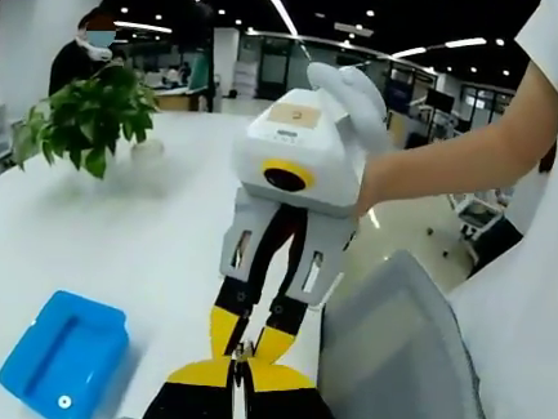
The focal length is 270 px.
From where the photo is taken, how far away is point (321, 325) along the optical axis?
0.388 metres

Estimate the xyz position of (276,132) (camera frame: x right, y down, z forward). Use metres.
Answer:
(-0.001, -0.036, 0.122)

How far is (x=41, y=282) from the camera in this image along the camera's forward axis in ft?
1.051

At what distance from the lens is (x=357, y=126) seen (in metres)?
0.123

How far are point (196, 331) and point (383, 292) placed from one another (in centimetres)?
25.8

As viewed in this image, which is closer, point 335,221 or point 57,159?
point 335,221

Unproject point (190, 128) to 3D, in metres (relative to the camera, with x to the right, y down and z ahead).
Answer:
(-0.420, -0.399, 1.226)

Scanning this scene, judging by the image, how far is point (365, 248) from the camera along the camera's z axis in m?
1.860

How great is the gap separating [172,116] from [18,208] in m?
1.103

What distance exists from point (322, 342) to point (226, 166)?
0.623 metres

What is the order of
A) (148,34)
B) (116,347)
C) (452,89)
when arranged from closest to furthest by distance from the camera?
1. (116,347)
2. (148,34)
3. (452,89)

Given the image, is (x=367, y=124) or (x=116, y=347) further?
(x=116, y=347)

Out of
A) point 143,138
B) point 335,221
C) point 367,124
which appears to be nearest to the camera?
point 367,124

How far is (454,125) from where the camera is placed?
12.378 ft

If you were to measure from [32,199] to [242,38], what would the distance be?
566.4 cm

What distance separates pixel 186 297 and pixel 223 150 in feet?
2.317

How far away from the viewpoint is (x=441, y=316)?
0.806 feet

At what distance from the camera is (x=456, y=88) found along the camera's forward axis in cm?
455.8

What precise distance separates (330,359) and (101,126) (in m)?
0.618

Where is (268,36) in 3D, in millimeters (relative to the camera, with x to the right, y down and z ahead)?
(-94, -3657, 4928)

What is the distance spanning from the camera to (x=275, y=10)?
167.07 inches

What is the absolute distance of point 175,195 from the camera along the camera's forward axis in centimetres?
64.1

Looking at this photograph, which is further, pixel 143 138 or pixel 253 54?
pixel 253 54
